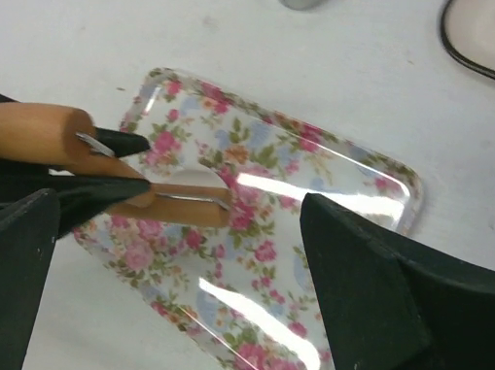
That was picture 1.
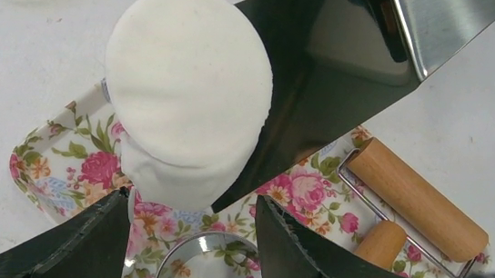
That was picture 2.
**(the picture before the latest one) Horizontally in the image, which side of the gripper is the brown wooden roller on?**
left

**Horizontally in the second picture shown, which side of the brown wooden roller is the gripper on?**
left

